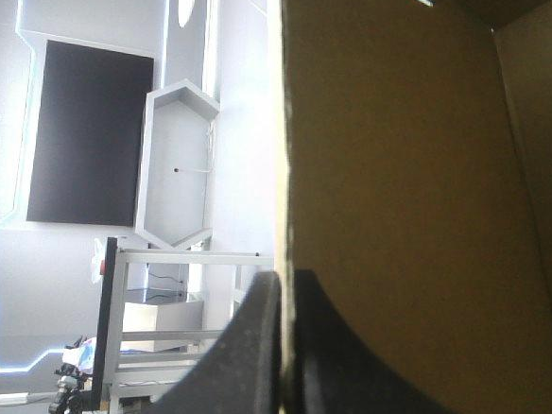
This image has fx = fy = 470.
<question>What's the distance from my viewpoint to the spot at (58, 217)? Answer in a sentence.</question>
<answer>The camera is 3.86 m from the spot at (58, 217).</answer>
<question>What's the camera's distance to the spot at (85, 111)? Tell me briefly.</question>
<answer>Maybe 4.01 m.</answer>
<question>Compute the depth of the spot at (55, 276) in camera coordinates. Tell me briefly.</question>
<answer>Estimated at 3.77 m.</answer>
